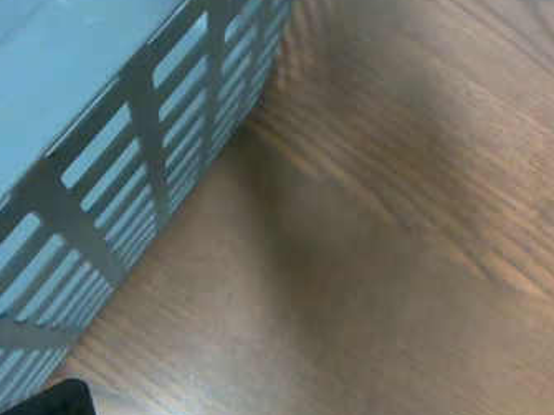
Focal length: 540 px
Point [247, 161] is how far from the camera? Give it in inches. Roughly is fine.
15 in
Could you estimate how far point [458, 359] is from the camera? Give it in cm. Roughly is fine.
35 cm
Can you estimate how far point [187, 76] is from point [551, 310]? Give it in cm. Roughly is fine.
32 cm
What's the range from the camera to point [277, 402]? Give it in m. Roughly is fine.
0.34 m
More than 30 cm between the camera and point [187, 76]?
no
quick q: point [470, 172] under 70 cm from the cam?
yes
